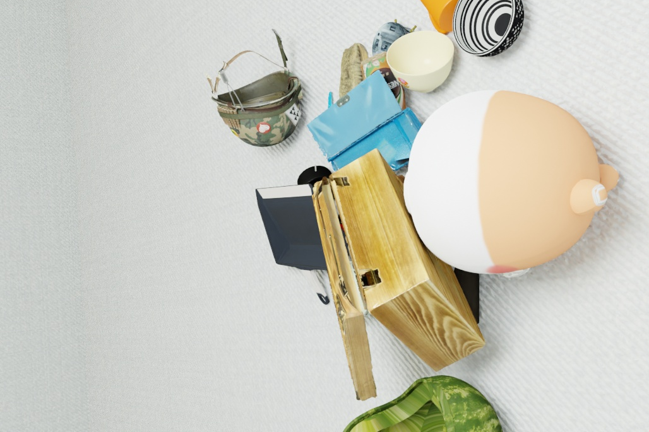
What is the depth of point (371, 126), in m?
1.077
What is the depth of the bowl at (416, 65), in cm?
103.0
